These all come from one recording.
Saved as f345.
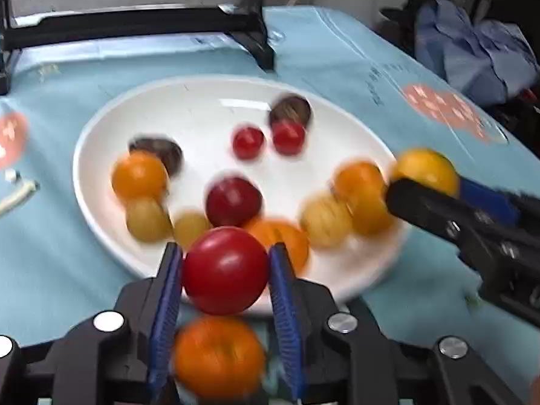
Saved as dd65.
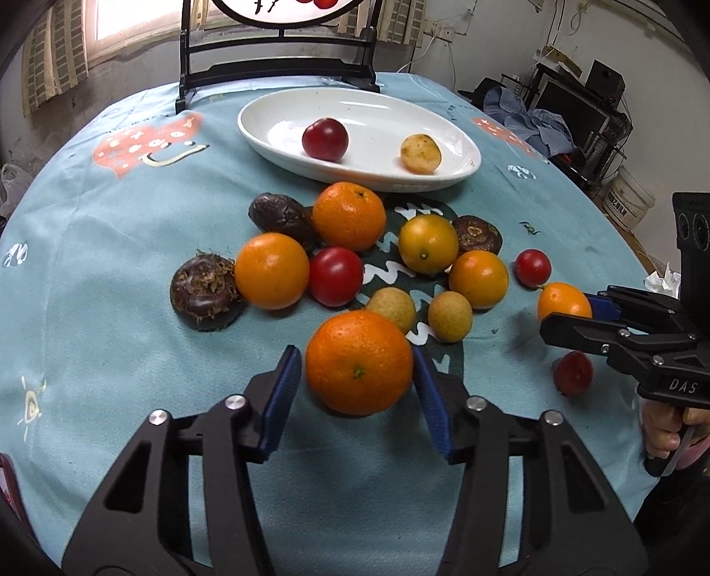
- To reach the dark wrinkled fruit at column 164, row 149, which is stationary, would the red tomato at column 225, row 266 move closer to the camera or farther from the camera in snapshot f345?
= farther
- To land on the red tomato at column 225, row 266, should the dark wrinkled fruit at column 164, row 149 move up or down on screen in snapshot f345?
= down
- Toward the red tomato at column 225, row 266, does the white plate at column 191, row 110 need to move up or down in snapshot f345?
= down
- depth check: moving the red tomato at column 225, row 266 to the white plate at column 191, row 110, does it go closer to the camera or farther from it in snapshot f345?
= farther
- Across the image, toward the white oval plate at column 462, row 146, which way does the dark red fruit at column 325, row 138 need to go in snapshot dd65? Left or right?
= right
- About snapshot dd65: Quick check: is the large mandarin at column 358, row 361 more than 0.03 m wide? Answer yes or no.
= yes
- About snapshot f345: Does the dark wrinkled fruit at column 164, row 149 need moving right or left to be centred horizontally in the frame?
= right
